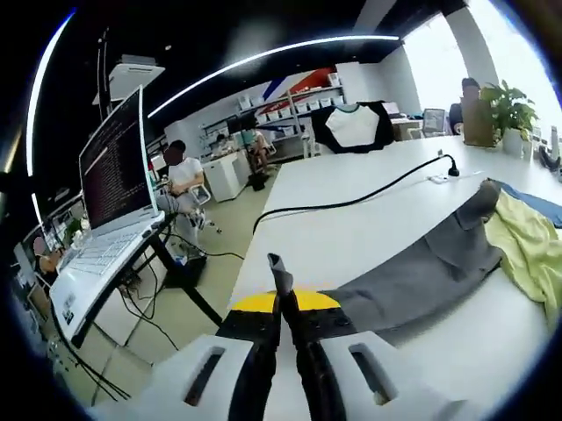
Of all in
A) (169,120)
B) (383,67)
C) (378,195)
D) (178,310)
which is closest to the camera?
(378,195)

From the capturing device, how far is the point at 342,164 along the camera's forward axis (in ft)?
2.212

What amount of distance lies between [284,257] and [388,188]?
29.7cm

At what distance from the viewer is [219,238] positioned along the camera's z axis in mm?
2041

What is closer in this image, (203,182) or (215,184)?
(203,182)

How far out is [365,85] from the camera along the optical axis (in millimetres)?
3841

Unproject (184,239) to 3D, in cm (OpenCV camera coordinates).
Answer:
(-110.2, 32.7, 173.0)

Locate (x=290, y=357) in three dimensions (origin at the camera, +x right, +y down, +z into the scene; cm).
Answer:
(0.2, 14.1, 13.2)

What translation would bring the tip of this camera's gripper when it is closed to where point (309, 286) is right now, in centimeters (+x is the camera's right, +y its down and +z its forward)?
(2.9, 4.6, 8.8)

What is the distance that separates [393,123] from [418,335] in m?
3.081

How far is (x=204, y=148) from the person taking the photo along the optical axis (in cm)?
500.3

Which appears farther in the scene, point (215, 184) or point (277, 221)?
point (215, 184)

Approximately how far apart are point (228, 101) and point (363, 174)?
17.333 ft

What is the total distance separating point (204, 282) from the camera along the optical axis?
1.384 meters

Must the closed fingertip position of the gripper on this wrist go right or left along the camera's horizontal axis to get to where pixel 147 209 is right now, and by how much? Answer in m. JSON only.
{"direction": "left", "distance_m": 0.222}

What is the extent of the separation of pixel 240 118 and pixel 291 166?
3.090m

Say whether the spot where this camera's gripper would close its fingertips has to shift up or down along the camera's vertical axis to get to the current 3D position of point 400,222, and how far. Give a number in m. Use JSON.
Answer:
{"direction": "up", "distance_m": 0.027}

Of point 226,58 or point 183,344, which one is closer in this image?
point 183,344

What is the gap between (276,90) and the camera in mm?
4284

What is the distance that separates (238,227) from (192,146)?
4.286 meters

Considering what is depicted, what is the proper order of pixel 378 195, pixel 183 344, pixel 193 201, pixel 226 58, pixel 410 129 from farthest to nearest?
1. pixel 226 58
2. pixel 410 129
3. pixel 193 201
4. pixel 183 344
5. pixel 378 195

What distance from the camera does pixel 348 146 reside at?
906mm

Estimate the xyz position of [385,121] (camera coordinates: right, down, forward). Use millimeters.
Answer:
(558, -500, 866)

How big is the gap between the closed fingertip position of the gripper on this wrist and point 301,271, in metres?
0.124

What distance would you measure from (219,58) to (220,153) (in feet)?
7.555

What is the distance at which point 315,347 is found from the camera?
0.173ft

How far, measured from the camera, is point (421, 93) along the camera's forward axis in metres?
2.516
